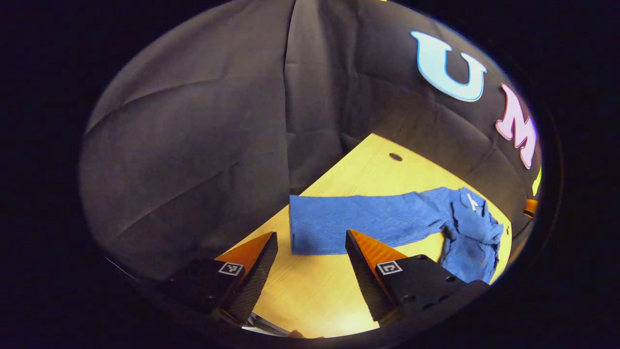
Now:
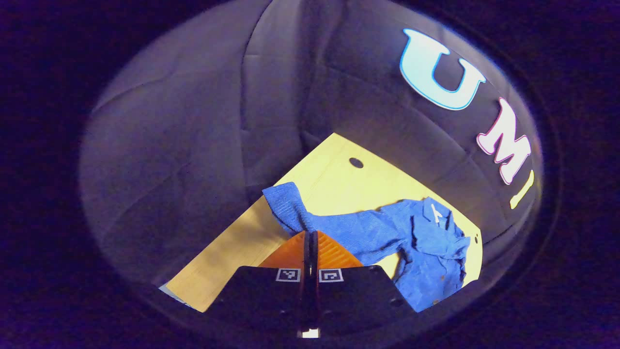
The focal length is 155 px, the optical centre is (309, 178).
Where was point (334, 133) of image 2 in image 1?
[372, 133]
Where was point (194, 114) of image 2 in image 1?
[245, 114]
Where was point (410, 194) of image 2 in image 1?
[447, 184]
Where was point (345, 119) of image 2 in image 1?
[380, 120]
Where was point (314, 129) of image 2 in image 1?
[353, 131]
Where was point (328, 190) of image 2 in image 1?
[374, 181]
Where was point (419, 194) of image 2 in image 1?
[455, 185]
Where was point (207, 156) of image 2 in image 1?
[256, 154]
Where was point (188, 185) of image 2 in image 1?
[235, 181]
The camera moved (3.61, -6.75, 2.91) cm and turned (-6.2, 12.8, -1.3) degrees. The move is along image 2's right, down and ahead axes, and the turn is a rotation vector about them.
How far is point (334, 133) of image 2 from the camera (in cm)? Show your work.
Match in image 1: (372, 133)
Lens distortion: too large to triangulate
Depth by eye ≈ 53.6 cm
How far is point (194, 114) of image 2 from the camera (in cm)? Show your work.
Match in image 1: (245, 114)
Lens distortion: too large to triangulate
Depth by eye ≈ 28.8 cm
